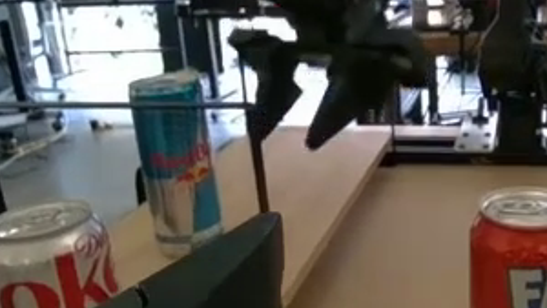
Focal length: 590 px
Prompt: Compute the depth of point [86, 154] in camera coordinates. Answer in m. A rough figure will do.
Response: 4.08 m

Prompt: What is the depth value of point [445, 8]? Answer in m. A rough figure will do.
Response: 2.18 m

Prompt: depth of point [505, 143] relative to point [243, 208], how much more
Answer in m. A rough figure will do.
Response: 0.16 m

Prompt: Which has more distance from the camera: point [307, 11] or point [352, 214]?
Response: Point [352, 214]

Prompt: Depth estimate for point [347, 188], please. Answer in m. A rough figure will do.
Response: 0.57 m

